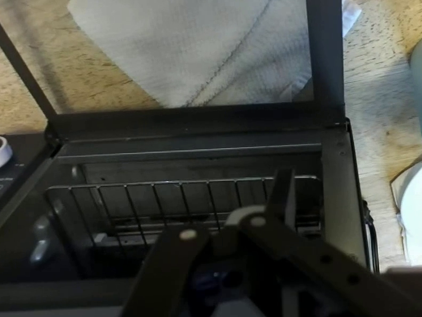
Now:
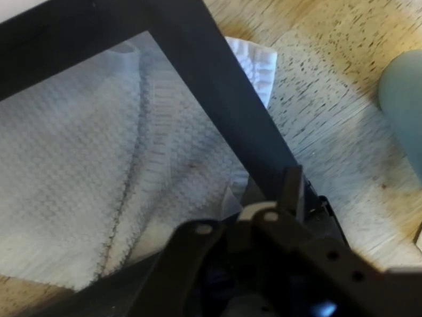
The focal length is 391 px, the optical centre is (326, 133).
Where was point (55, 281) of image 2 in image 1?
[158, 96]
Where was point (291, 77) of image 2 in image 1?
[362, 31]
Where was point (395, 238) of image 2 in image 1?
[378, 174]
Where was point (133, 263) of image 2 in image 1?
[210, 106]
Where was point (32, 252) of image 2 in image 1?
[156, 70]
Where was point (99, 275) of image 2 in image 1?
[188, 104]
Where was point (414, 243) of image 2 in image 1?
[390, 183]
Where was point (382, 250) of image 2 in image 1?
[366, 179]
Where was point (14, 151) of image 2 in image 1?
[179, 2]
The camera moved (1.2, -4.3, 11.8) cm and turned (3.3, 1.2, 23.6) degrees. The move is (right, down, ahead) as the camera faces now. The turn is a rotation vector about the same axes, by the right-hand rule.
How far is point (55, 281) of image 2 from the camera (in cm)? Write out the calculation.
In image 1: (158, 96)
Lens distortion: small
Corrected for the turn = (158, 96) rotated by (-3.3, -1.2, -23.6) degrees = (152, 190)
Shift in x = 152 - 55 = 97 px
Pixels from centre = 152 - 326 = -174 px
Depth = (focal length · move right - pixels from centre · move ahead) / shift = (391 · 1.2 - (-174) · 11.8) / 97 = (469.2 - (-2053.2)) / 97 = 2522.4 / 97 = 26.0 cm
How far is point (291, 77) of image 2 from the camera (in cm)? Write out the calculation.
In image 1: (362, 31)
Lens distortion: small
Corrected for the turn = (362, 31) rotated by (-3.3, -1.2, -23.6) degrees = (315, 50)
Shift in y = 50 - 77 = -27 px
Pixels from centre = 50 - 133 = -83 px
Depth = (focal length · move down - pixels from centre · move ahead) / shift = (391 · (-4.3) - (-83) · 11.8) / (-27) = (-1681.3 - (-979.4)) / (-27) = -701.9 / (-27) = 26.0 cm
